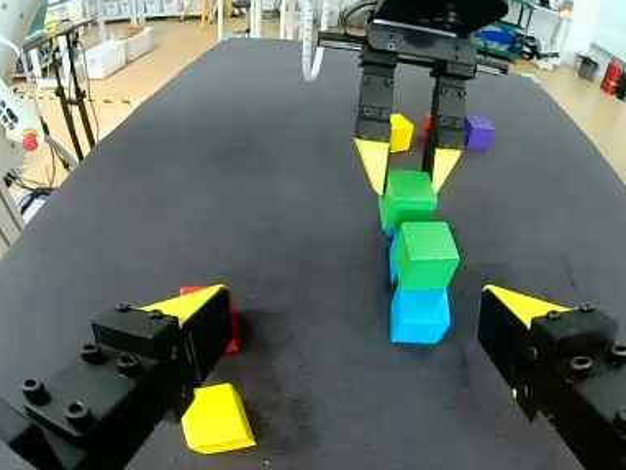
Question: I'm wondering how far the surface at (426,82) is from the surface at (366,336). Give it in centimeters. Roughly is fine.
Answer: 45 centimeters.

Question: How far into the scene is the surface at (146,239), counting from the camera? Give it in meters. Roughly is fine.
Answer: 0.26 meters.

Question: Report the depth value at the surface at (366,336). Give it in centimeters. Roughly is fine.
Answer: 21 centimeters.

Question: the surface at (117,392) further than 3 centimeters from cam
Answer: Yes.

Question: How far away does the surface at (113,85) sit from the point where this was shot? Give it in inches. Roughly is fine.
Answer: 90 inches.

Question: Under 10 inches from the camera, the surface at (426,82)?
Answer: No.

